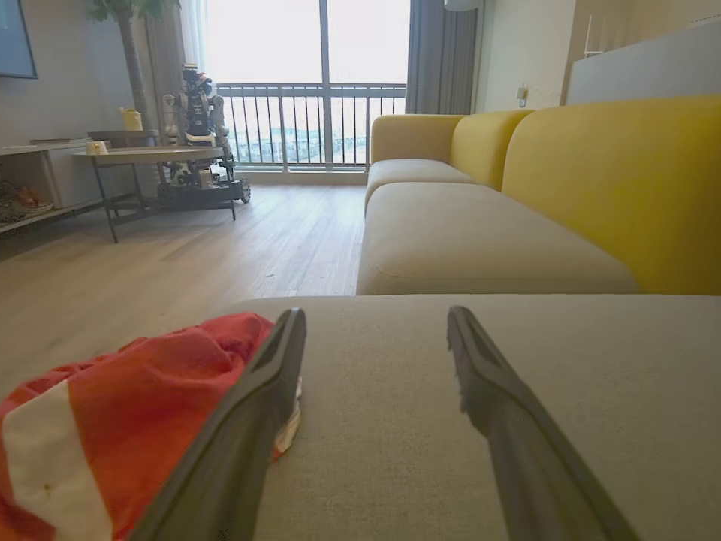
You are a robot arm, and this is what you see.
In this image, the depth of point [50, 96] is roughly 2.5 meters.
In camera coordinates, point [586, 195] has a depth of 1.0 meters.
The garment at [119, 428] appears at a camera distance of 0.2 meters.
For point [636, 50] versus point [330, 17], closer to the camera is point [636, 50].
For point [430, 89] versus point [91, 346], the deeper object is point [430, 89].
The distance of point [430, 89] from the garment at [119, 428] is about 3.9 meters.
